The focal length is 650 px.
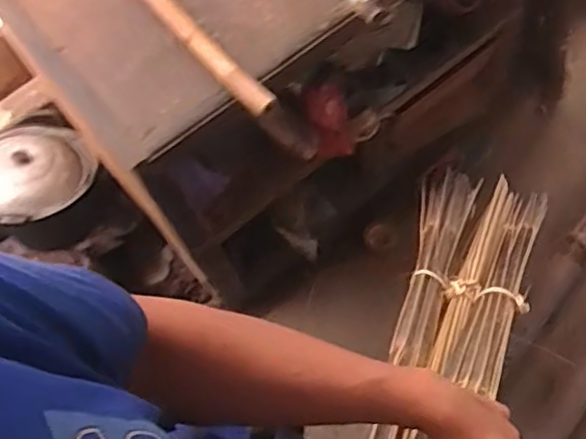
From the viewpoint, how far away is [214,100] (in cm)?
100.8

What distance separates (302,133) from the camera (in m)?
1.342

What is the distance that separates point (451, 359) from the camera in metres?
0.673

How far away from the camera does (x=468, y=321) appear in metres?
0.760

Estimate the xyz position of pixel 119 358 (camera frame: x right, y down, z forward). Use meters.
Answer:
(-0.103, 0.083, 0.393)

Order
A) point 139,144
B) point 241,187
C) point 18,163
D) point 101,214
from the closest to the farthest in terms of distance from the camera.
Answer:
point 139,144 < point 241,187 < point 18,163 < point 101,214

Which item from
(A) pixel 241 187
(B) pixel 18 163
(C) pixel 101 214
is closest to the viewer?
(A) pixel 241 187

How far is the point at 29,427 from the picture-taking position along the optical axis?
26.5 centimetres

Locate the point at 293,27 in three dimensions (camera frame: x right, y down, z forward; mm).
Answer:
(2, -309, 1067)

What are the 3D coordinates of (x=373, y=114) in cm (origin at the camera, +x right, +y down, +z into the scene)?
(16.1, -20.8, 129.3)

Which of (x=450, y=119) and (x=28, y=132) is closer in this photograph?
(x=28, y=132)

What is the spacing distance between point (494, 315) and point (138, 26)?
765 millimetres

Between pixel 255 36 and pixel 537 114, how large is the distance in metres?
0.989

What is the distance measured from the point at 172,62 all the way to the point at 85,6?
0.248m

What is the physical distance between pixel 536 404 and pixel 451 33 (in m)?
0.846

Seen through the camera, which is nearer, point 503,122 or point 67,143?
point 67,143

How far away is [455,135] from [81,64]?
0.977m

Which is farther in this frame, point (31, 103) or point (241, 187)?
point (31, 103)

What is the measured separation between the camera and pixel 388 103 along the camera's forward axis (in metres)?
1.329

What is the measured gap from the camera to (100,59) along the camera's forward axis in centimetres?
114.5

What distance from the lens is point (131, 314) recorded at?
1.419ft

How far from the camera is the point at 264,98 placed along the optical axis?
3.166 ft

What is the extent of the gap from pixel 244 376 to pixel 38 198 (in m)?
1.105
